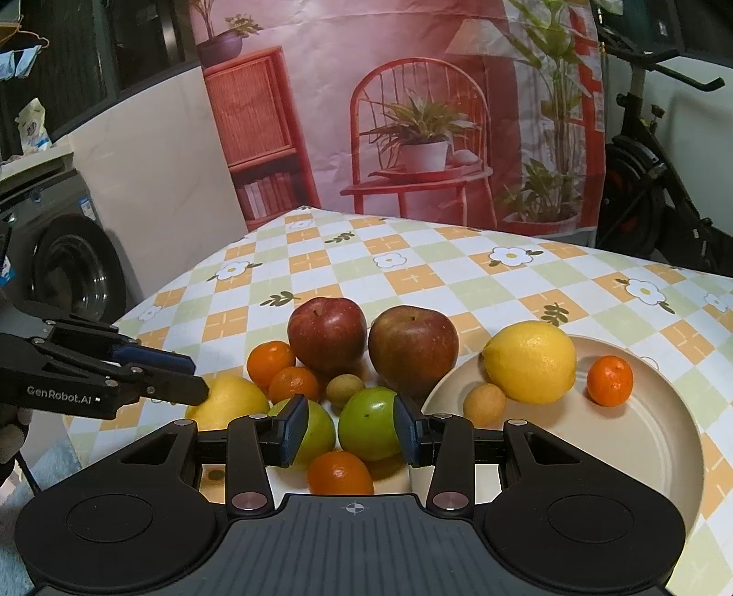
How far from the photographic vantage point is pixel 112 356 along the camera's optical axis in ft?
0.612

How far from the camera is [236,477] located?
0.213 ft

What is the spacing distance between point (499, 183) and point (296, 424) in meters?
1.057

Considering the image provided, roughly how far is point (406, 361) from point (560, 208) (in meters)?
1.129

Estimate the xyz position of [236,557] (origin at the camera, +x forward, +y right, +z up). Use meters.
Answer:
(0.043, -0.018, -0.038)

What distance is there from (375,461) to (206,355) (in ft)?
0.717

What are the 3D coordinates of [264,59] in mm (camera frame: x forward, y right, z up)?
(650, -217, 652)

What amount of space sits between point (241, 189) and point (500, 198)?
0.781m

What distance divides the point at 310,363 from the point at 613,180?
4.495 ft

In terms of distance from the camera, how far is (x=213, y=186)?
3.574ft

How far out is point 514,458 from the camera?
69mm

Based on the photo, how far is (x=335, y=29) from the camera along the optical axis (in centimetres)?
63.0

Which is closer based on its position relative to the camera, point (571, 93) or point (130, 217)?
point (571, 93)

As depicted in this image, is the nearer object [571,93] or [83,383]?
[83,383]

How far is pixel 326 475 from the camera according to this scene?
175mm

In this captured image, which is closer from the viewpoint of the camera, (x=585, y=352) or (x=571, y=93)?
(x=585, y=352)

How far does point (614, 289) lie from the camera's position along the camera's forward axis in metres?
0.300

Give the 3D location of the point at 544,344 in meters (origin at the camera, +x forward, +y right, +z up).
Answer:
(0.188, 0.120, -0.015)

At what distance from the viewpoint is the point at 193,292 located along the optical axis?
0.467 meters

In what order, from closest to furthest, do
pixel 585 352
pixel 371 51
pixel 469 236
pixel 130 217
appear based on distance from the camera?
pixel 585 352, pixel 469 236, pixel 371 51, pixel 130 217

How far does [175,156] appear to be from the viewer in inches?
39.45

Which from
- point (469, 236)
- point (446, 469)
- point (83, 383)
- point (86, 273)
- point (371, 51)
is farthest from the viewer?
point (86, 273)

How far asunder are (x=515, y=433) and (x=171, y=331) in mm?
411
